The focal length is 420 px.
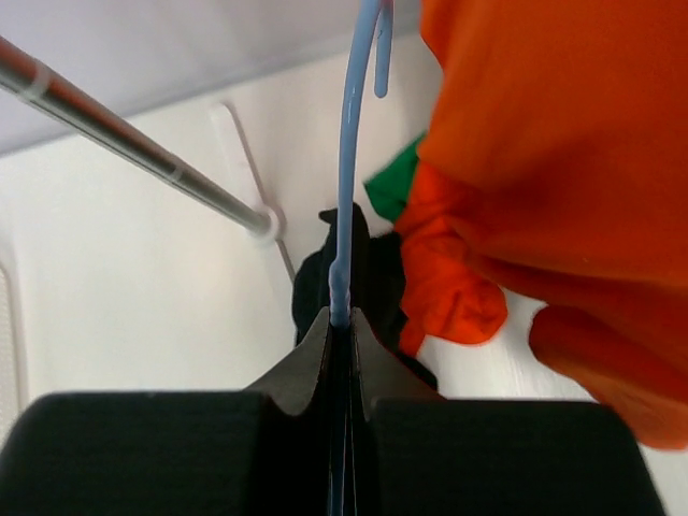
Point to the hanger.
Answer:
(346, 194)

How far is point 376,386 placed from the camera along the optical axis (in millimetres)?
80

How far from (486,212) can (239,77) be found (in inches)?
16.83

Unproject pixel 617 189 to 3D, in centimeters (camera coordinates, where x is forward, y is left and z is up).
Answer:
(19.3, -12.4, 3.3)

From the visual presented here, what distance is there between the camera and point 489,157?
0.32 metres

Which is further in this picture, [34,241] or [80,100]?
[34,241]

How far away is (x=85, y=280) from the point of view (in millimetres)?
627

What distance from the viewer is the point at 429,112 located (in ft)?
1.79

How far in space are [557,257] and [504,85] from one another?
11.5 centimetres

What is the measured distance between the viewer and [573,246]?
0.793 feet

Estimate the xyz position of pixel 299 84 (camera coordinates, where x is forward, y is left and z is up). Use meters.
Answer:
(0.590, 0.070, 0.248)

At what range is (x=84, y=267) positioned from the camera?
63.0cm

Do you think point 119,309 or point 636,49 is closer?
point 636,49

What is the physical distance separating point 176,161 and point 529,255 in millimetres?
270

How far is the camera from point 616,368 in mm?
232

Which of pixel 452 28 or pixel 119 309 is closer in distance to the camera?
pixel 452 28

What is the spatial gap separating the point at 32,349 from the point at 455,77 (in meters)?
0.70

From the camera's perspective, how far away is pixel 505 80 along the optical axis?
0.871 ft
